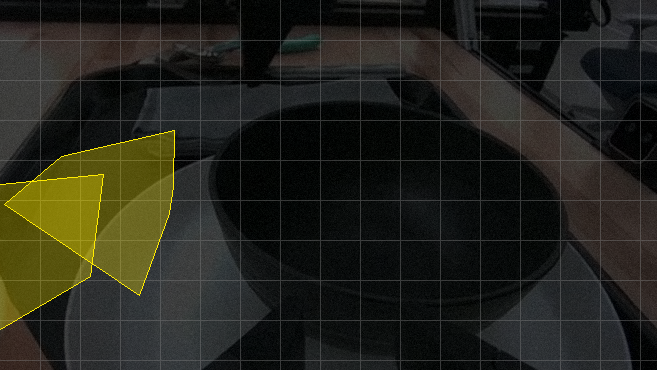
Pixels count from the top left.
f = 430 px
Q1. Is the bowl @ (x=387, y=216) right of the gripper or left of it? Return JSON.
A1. {"answer": "right"}

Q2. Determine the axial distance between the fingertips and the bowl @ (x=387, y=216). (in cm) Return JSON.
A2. {"answer_cm": 14.0}

